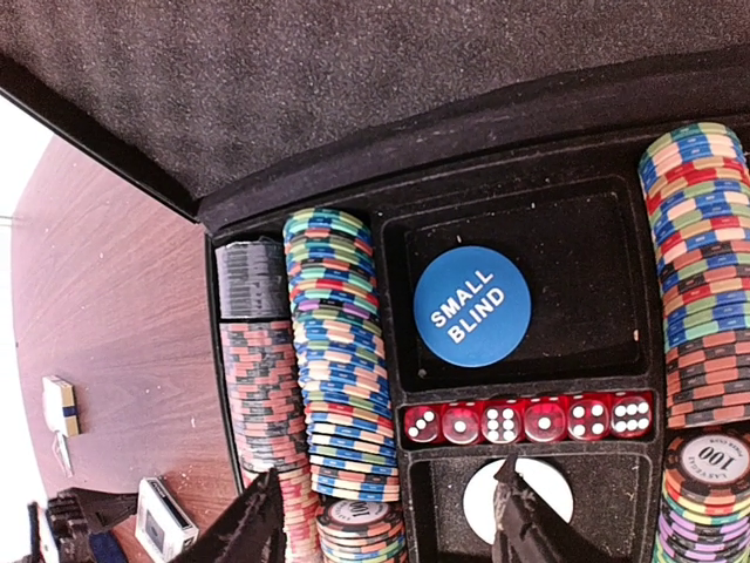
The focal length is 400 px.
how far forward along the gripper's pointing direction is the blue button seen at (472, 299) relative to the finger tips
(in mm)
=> 75 millimetres.
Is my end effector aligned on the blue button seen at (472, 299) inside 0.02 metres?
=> No.
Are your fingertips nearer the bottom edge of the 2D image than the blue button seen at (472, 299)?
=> Yes.
